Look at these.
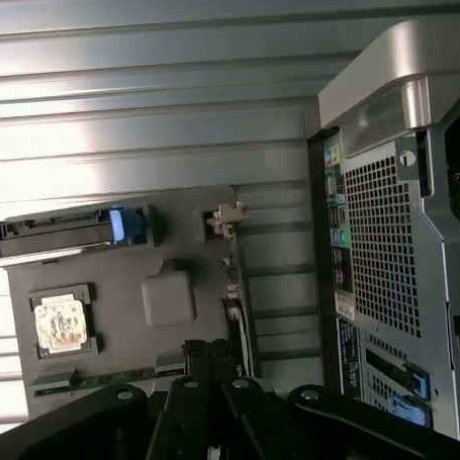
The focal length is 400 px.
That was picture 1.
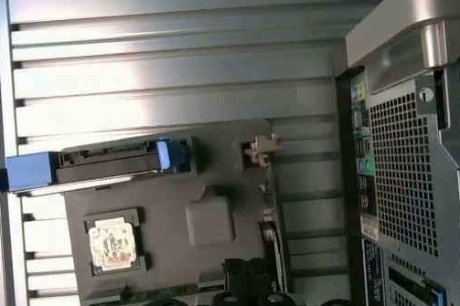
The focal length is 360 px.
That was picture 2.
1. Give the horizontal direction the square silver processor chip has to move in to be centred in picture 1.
right
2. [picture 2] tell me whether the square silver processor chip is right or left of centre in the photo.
left
